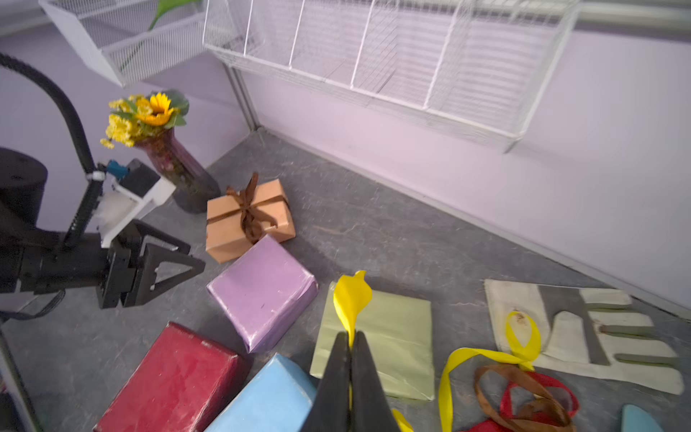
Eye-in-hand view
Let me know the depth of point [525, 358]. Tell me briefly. From the viewpoint of this photo, point [525, 358] is 38.5 centimeters away.
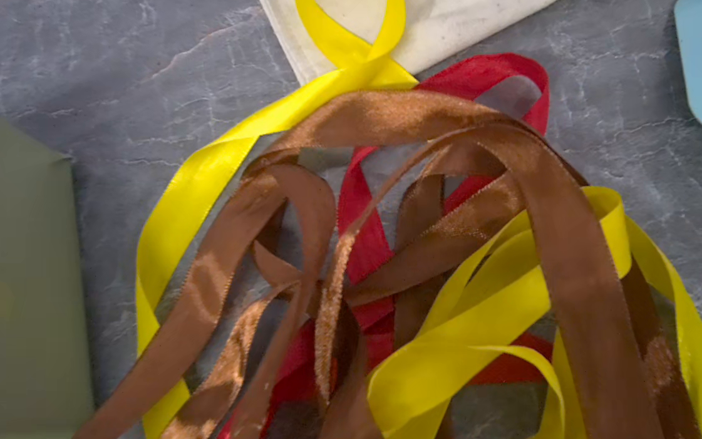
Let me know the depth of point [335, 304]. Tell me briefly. From the viewpoint of this photo, point [335, 304] is 13.7 centimeters away.
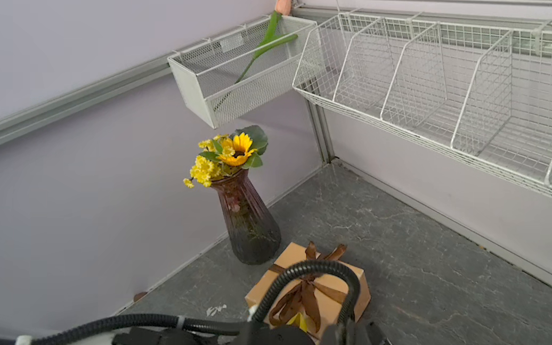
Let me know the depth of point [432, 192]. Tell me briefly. From the viewpoint of this photo, point [432, 192] is 69.2 centimeters away.
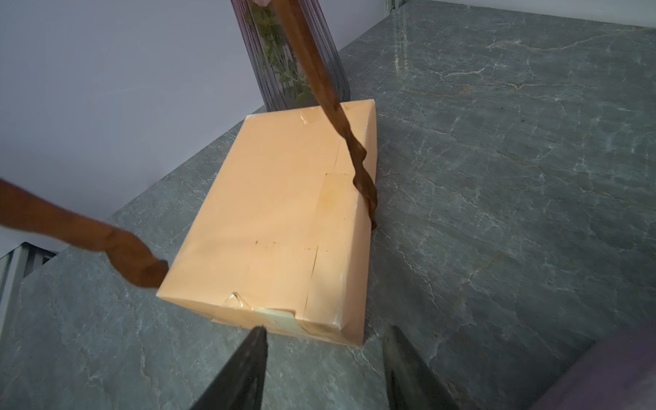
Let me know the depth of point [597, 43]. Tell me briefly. From the viewpoint of this photo, point [597, 43] is 25.5 centimeters away.
